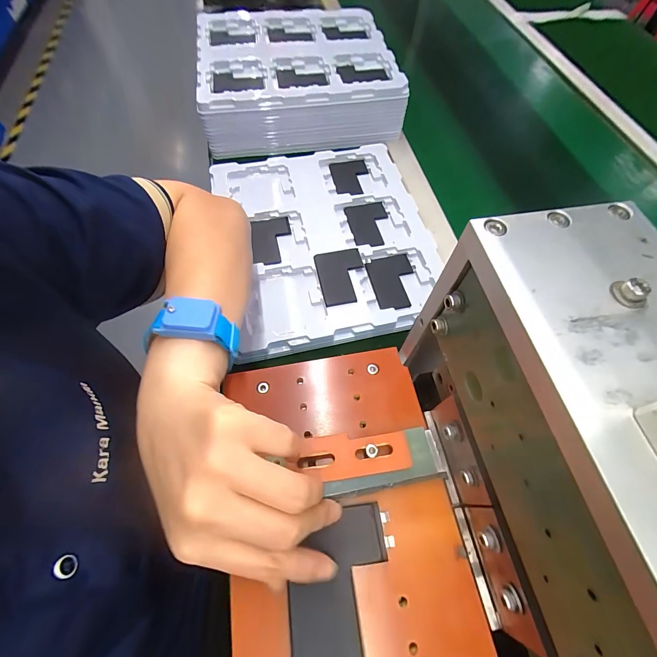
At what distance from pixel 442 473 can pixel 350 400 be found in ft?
0.250

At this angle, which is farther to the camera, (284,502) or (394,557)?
(394,557)

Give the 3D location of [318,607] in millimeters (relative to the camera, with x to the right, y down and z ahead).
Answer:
(-5, 153, 179)

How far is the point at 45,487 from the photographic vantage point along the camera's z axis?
182 millimetres

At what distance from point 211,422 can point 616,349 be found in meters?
0.166

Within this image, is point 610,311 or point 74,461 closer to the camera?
point 610,311

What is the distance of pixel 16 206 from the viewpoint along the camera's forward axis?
0.646 ft

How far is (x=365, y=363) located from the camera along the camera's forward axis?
25.4 centimetres

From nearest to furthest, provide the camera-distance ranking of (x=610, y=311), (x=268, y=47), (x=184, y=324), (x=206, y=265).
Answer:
(x=610, y=311) → (x=184, y=324) → (x=206, y=265) → (x=268, y=47)

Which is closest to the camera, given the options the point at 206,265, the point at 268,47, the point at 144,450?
the point at 144,450

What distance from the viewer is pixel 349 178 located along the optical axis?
20.26 inches

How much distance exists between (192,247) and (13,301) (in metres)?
0.121

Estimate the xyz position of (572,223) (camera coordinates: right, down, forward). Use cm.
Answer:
(10.5, -4.5, 14.1)

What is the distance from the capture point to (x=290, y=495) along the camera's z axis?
0.505ft

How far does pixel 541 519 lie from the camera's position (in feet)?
0.425

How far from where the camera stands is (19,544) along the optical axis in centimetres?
16.9

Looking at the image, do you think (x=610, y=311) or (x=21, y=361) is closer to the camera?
(x=610, y=311)

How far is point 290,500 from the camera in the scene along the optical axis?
15.4 cm

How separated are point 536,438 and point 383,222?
1.260ft

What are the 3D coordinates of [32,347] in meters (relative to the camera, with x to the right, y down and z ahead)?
(-0.184, 0.012, 0.202)

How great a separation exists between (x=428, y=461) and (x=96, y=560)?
214mm

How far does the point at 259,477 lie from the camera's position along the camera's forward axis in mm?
151

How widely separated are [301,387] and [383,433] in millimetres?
68
